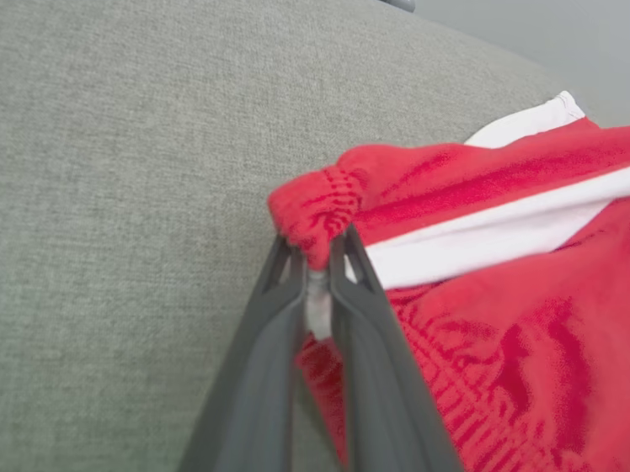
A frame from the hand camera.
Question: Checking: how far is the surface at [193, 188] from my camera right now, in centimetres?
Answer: Roughly 14.7 cm.

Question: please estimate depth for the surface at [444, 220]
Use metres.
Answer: Around 0.158 m.

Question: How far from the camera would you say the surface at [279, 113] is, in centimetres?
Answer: 18.0 cm from the camera.

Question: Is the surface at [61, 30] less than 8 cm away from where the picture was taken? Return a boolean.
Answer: false

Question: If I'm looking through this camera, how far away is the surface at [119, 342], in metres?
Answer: 0.118 m, roughly.

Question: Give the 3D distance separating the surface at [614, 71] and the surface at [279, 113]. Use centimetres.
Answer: Best guess: 79.2 cm.

